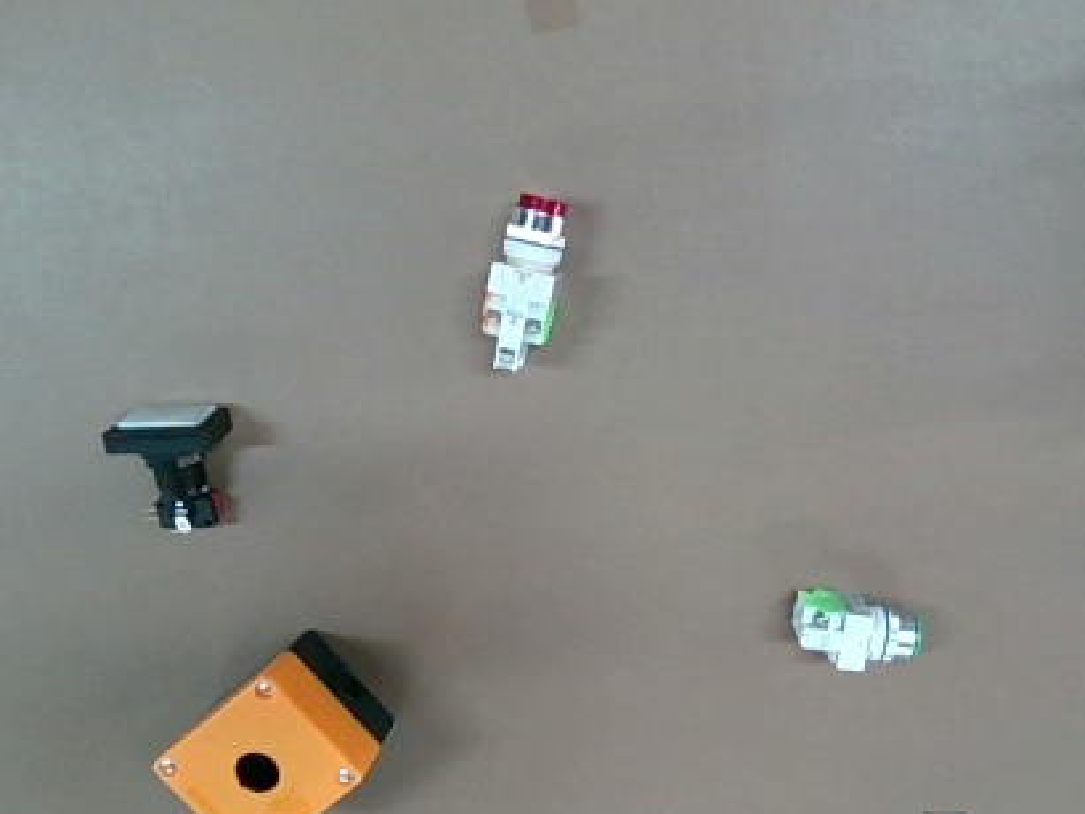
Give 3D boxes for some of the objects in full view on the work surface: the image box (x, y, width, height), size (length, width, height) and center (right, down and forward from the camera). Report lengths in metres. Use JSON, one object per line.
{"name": "white cylindrical connector", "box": [793, 589, 130, 82], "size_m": [0.068, 0.029, 0.040], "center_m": [0.159, 0.111, 0.507]}

